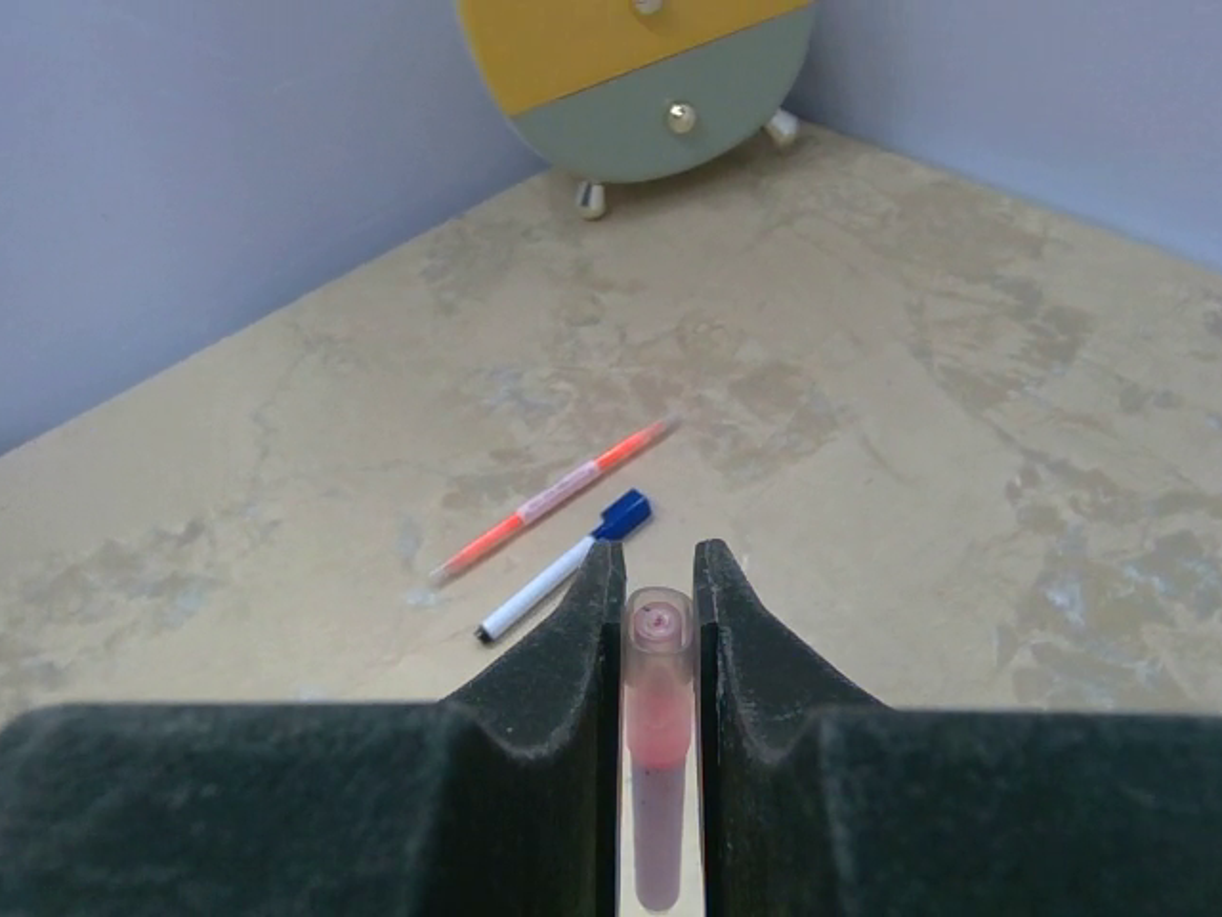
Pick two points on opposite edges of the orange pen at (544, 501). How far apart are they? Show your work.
True span: about 15.2 cm
Edges: (432, 578), (671, 416)
Span in pixels = sqrt((671 - 432)^2 + (578 - 416)^2) = 289 px
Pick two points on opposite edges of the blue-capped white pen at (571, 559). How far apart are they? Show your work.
True span: about 10.2 cm
Edges: (478, 636), (645, 499)
Span in pixels = sqrt((645 - 478)^2 + (636 - 499)^2) = 216 px
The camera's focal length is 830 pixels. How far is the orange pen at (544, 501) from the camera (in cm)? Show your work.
Depth = focal length * true span / span in pixels = 830 * 15.2 / 289 = 43.7 cm
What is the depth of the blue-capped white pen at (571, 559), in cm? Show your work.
Depth = focal length * true span / span in pixels = 830 * 10.2 / 216 = 39.2 cm
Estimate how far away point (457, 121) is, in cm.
67.4
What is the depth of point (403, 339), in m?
0.560
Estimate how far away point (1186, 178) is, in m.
0.480
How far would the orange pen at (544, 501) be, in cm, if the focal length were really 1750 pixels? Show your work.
Depth = focal length * true span / span in pixels = 1750 * 15.2 / 289 = 92.0 cm
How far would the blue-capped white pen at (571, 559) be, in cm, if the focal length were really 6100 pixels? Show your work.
Depth = focal length * true span / span in pixels = 6100 * 10.2 / 216 = 288.1 cm
